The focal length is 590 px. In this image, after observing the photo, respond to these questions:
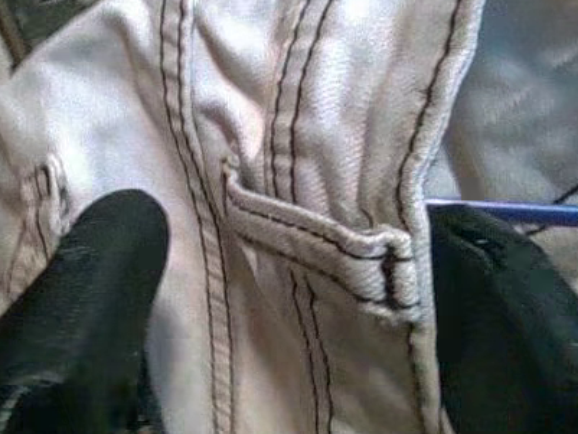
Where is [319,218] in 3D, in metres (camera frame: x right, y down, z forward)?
(0.004, 0.000, 0.088)

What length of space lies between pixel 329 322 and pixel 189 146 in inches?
1.94

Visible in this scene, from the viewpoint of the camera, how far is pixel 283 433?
4.80 inches

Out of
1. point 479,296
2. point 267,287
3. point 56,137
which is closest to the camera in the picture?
point 479,296

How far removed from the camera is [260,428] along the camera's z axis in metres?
0.125

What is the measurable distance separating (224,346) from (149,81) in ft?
0.204

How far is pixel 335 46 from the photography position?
9.9 centimetres

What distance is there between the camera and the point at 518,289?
0.073 metres

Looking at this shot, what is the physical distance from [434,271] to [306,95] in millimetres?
36

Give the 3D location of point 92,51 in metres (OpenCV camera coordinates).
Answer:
(-0.050, -0.043, 0.144)

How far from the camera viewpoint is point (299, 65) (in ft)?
0.337

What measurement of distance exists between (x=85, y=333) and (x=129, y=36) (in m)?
0.094

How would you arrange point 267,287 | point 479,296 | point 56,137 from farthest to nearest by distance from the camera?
point 56,137
point 267,287
point 479,296

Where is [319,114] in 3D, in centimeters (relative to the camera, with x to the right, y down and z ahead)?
(0.5, -1.7, 9.7)

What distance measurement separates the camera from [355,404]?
0.339 ft

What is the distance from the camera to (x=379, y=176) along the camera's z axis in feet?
0.279

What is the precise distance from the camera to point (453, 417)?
0.281ft

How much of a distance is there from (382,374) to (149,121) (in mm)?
77

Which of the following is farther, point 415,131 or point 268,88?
point 268,88

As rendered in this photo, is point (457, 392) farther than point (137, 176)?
No

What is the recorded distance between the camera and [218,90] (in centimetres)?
11.9

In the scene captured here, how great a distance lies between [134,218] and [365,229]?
0.036m

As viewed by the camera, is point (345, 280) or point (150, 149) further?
point (150, 149)
